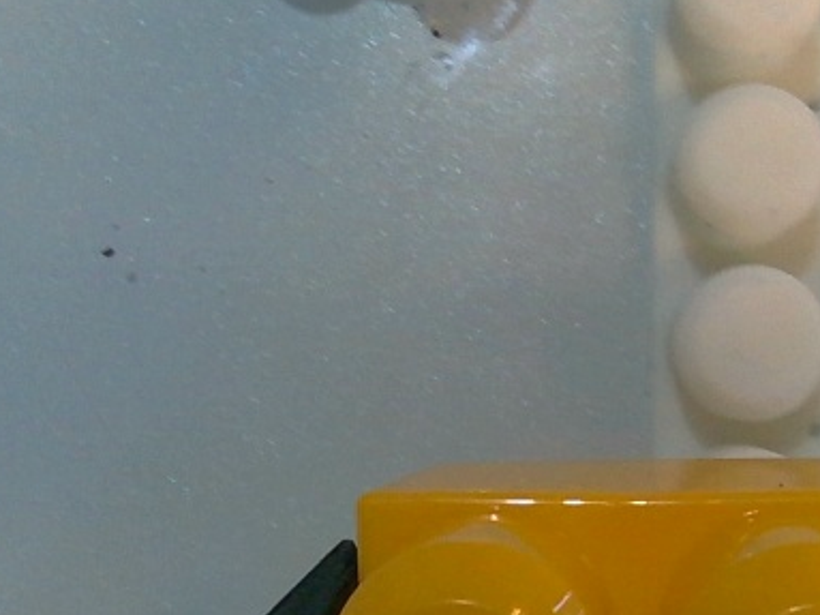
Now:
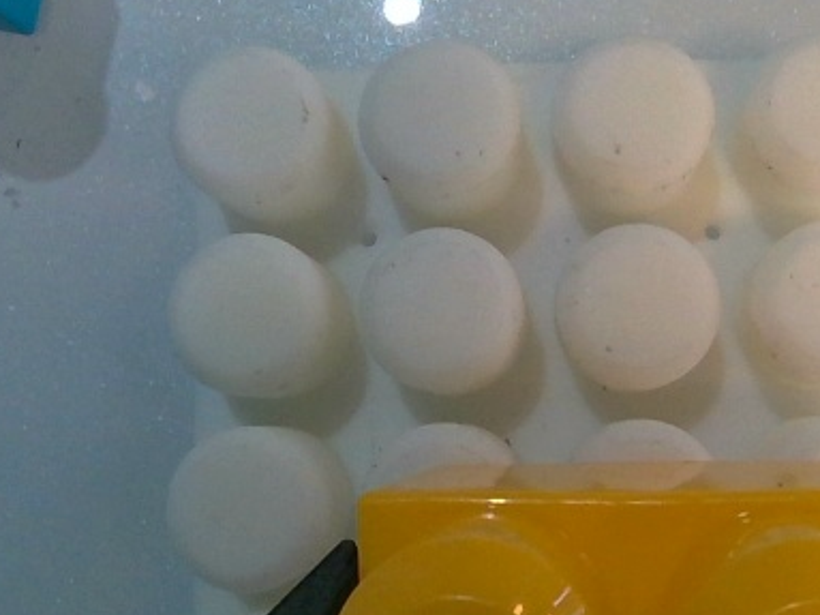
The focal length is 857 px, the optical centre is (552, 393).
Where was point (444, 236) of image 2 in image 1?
out of view
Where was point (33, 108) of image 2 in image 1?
out of view
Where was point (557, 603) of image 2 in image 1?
moved
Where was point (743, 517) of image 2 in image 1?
moved
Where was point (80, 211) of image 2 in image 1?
[519, 72]
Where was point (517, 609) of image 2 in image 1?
moved
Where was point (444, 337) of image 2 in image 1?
out of view
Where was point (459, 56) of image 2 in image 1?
out of view
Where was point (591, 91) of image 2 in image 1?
out of view
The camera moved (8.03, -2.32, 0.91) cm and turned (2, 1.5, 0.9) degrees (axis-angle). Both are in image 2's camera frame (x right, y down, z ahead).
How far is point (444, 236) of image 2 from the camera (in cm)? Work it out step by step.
Same point in image 1: out of view, so can't triangulate
Estimated depth ≈ 13.9 cm
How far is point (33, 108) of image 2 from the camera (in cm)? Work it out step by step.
Same point in image 1: out of view, so can't triangulate
Estimated depth ≈ 16.7 cm
